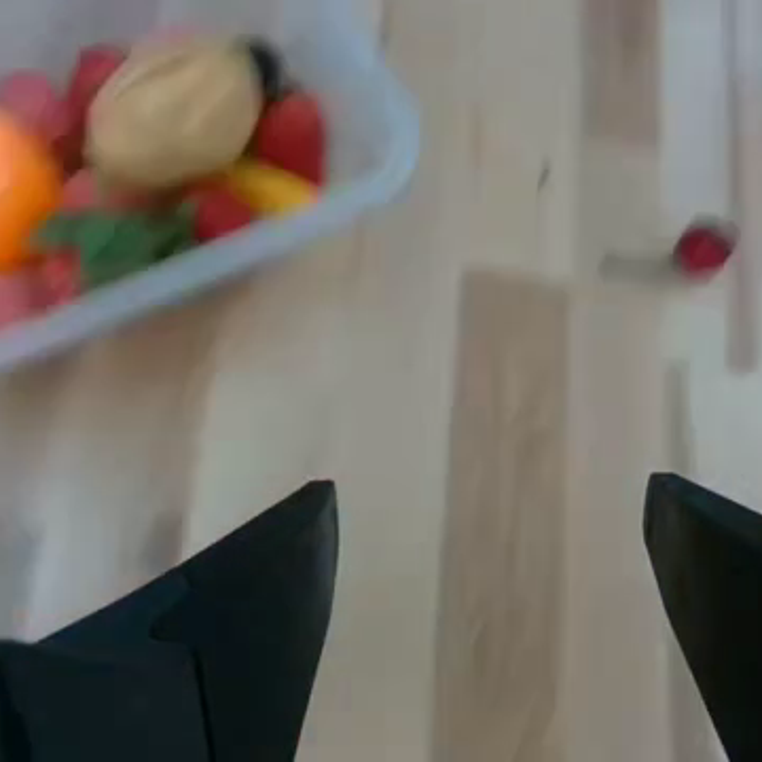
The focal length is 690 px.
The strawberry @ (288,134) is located 18cm from the end effector's fingertips.
